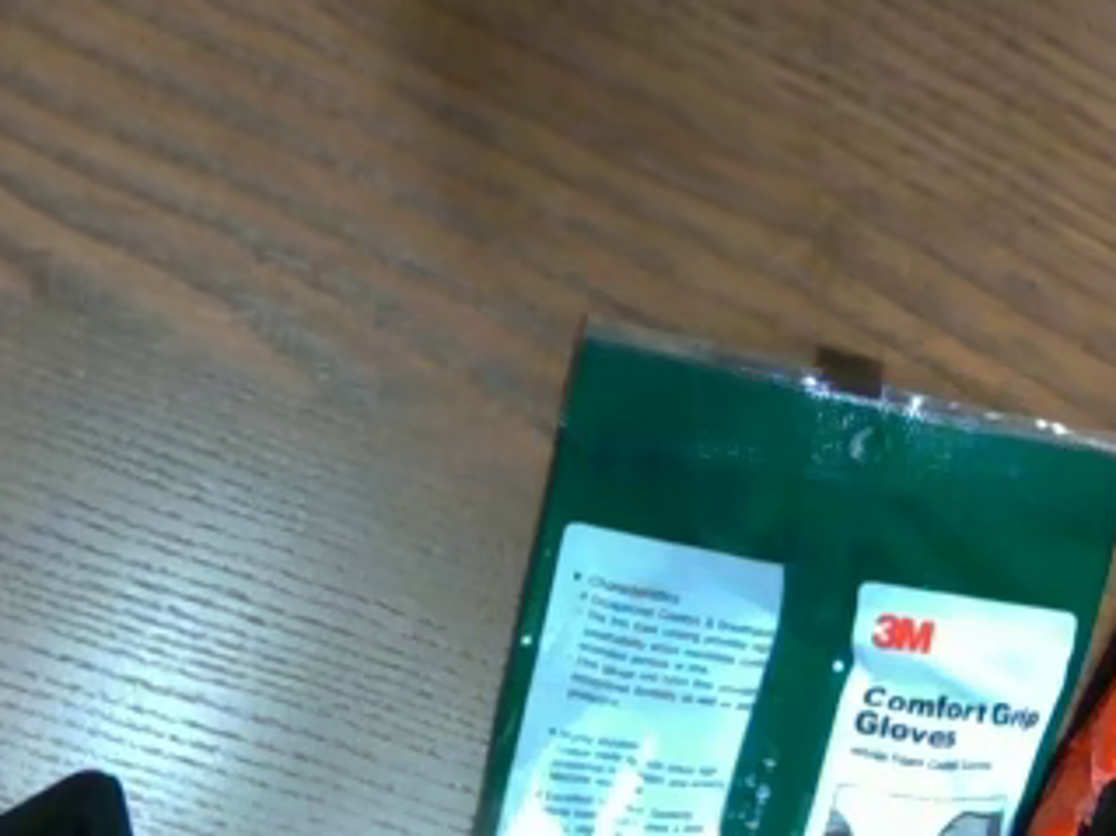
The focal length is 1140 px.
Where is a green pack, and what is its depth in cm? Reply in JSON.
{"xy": [823, 547], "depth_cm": 25.7}
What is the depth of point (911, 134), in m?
0.253
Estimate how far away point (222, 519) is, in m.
0.245
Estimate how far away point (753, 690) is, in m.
0.256
